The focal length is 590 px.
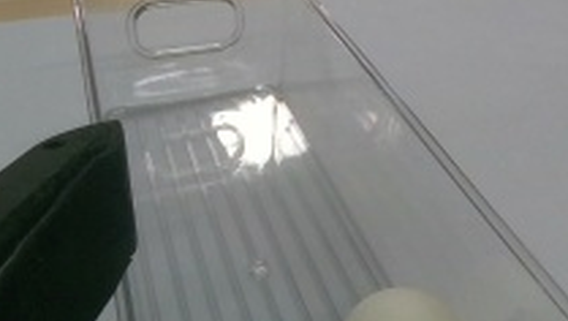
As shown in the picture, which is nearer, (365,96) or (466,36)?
(365,96)

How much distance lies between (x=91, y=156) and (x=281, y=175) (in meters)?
0.200

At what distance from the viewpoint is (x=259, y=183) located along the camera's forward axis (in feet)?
0.905

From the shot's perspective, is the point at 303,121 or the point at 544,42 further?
the point at 544,42

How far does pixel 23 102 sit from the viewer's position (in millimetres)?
320

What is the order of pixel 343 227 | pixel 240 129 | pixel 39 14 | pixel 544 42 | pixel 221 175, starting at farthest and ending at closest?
pixel 39 14 > pixel 544 42 > pixel 240 129 > pixel 221 175 > pixel 343 227

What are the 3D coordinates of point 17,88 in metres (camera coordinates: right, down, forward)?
(-0.141, -0.039, 0.328)

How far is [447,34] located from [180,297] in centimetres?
26.0

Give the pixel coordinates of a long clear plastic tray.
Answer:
[178,25]

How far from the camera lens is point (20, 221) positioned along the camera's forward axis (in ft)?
0.223

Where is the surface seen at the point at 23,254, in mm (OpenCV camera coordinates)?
(-28, 10, 68)

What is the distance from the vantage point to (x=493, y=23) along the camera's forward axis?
40.6 centimetres

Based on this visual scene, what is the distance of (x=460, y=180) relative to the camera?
174 mm

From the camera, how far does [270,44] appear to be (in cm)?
31.6

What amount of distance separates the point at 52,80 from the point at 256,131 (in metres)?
0.120

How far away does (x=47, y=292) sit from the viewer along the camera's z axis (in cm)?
7.2

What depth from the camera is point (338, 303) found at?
0.228m

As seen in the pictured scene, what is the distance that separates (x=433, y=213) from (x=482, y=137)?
0.423ft
